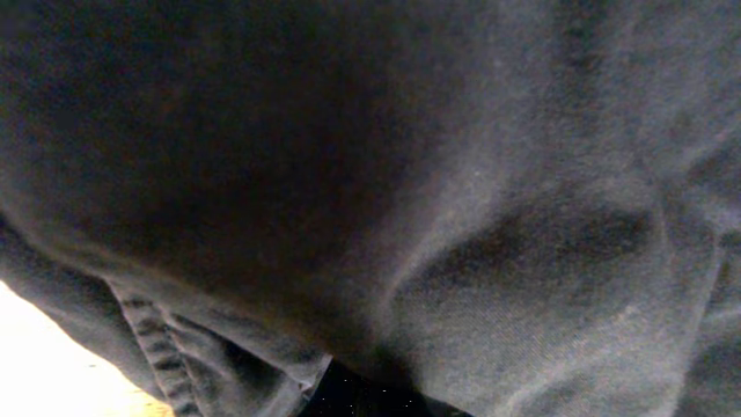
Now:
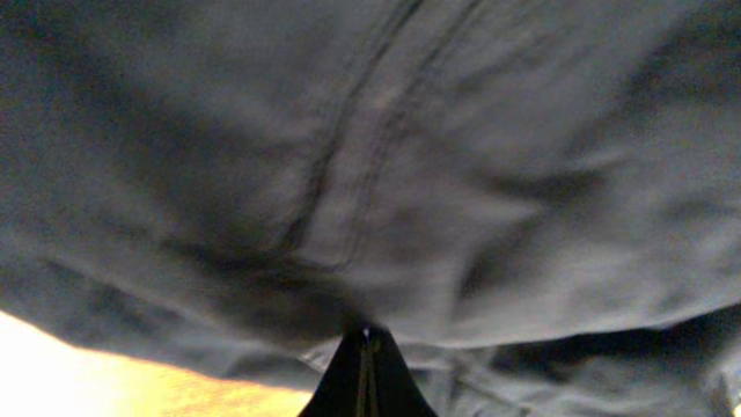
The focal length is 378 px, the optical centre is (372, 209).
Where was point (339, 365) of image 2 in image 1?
on the gripper
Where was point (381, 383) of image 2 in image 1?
on the gripper
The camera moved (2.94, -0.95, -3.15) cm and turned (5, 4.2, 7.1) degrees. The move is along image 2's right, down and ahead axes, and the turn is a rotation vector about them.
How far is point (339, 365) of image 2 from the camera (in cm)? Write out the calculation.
Same point in image 1: it moves with the camera, so can't triangulate
Depth ≈ 7.1 cm
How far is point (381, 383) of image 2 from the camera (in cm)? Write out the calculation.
Same point in image 1: it moves with the camera, so can't triangulate
Depth ≈ 6.4 cm
